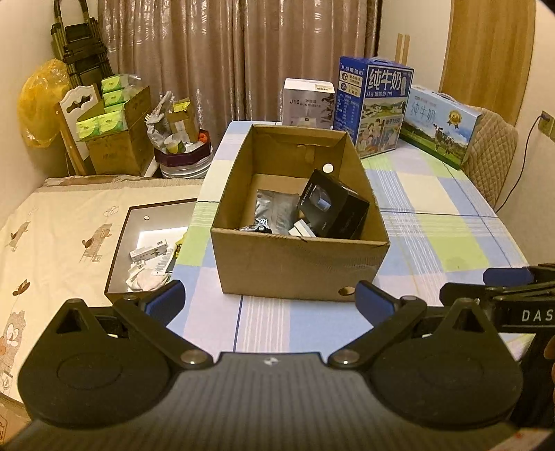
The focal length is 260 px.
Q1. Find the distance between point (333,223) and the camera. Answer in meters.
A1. 0.37 m

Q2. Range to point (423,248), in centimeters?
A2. 45 cm

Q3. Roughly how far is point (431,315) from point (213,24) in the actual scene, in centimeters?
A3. 180 cm

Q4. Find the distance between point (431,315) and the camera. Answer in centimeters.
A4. 8 cm

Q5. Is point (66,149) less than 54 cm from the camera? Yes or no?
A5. no

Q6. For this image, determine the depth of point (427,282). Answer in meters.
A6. 0.39 m

